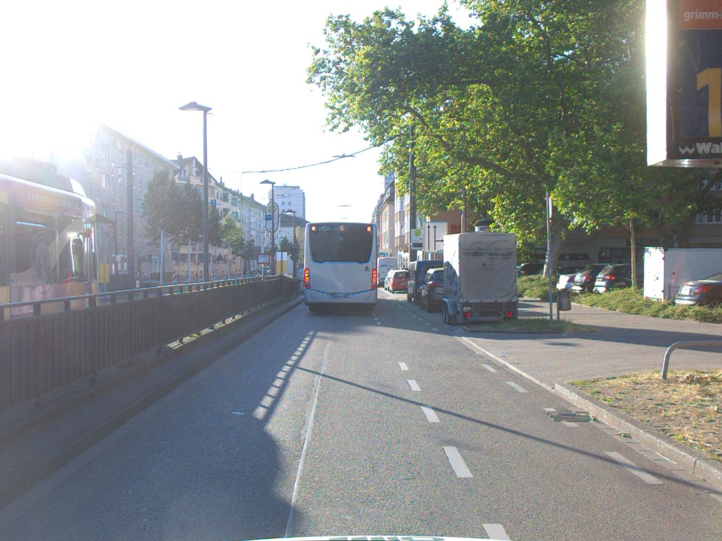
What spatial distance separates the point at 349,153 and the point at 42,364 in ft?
145

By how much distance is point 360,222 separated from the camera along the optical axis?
24.4 m

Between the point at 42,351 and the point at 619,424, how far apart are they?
5620 mm

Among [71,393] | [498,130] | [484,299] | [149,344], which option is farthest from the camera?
[498,130]

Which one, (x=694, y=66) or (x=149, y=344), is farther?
(x=149, y=344)

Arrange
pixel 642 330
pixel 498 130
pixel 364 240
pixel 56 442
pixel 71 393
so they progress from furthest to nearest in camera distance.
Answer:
pixel 498 130 > pixel 364 240 > pixel 642 330 > pixel 71 393 > pixel 56 442

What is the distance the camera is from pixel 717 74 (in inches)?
297

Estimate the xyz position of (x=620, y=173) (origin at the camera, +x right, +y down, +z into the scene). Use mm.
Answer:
(8892, -3171, 25145)

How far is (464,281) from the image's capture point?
65.9 ft

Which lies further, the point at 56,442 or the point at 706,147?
the point at 706,147

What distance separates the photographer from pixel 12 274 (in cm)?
1164

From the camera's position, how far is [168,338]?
36.5 feet

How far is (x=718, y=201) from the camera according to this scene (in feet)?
182

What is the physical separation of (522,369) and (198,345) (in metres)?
5.58

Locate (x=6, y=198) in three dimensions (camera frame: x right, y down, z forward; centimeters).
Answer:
(-564, -109, 1148)

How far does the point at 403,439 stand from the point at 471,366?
17.9 feet

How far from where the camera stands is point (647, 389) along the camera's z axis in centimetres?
896

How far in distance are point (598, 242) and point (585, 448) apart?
6127cm

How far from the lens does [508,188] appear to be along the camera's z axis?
36830 mm

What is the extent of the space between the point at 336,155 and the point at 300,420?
4335 cm

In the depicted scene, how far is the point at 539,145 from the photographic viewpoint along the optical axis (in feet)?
111

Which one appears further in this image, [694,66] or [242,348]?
[242,348]

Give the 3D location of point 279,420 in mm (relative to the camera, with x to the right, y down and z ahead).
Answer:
(-829, 1452, 7377)
